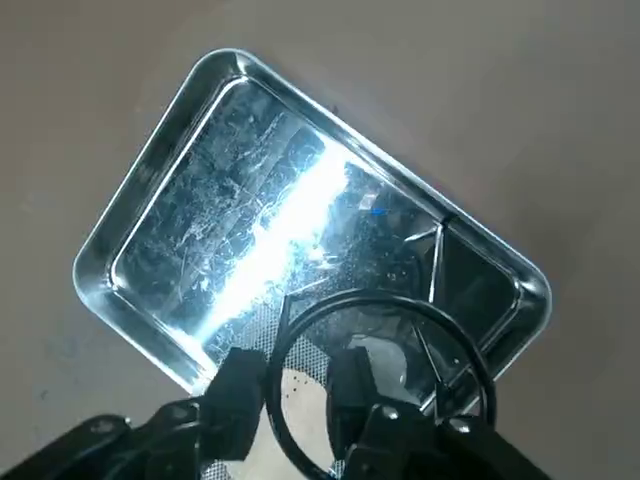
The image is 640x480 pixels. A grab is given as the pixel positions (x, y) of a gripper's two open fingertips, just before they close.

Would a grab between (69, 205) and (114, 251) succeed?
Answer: No

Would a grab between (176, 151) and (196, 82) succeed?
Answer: No

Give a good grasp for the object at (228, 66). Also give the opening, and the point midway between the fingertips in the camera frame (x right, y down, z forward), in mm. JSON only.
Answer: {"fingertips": [[292, 58], [294, 132]], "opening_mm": 47, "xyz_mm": [-19, -95, 247]}

